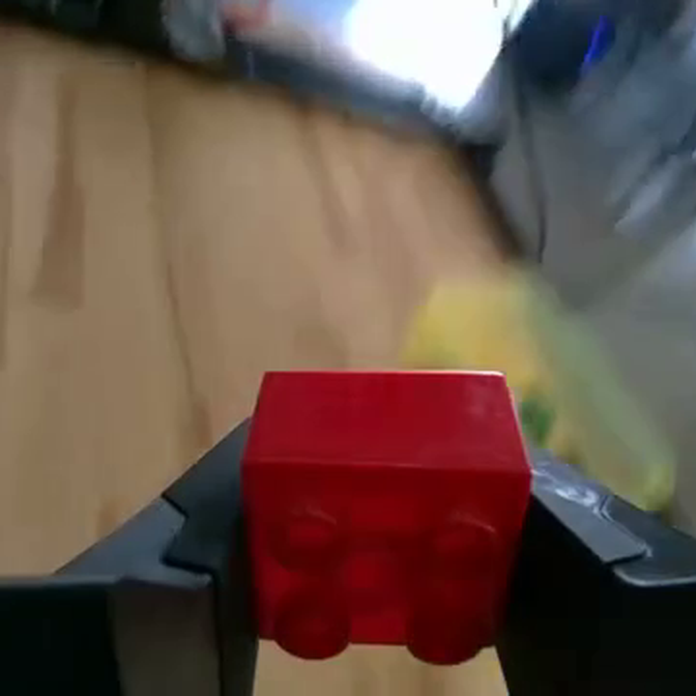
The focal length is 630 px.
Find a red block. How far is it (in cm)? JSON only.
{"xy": [387, 472], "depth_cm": 7.1}
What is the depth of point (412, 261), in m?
0.562
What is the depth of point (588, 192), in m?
3.063
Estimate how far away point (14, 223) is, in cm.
39.4
